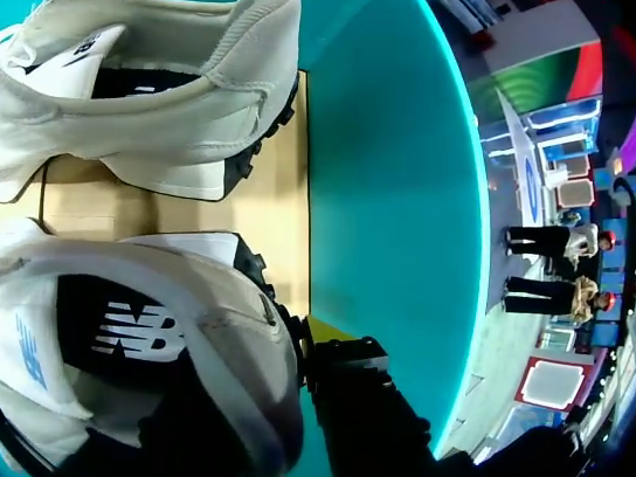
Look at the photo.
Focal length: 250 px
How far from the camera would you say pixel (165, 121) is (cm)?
6.6
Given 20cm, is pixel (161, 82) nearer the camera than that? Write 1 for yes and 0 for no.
1
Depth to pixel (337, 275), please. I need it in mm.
159
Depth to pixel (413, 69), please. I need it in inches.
3.7
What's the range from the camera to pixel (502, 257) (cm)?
230.9
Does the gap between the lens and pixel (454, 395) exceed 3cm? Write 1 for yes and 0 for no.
1
